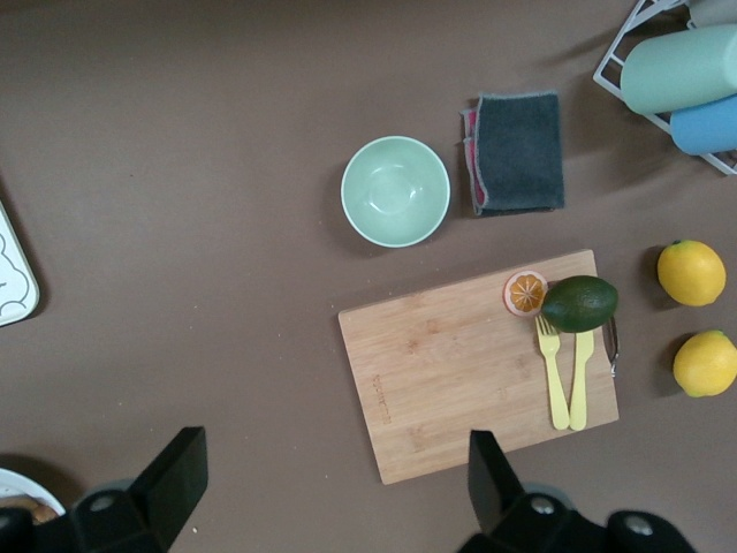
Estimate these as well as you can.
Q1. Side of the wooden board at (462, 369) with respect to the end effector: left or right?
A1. right

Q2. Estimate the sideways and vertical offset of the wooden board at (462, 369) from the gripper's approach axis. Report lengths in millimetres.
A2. 130 to the right, 101 down

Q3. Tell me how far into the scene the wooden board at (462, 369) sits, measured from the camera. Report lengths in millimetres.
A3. 565

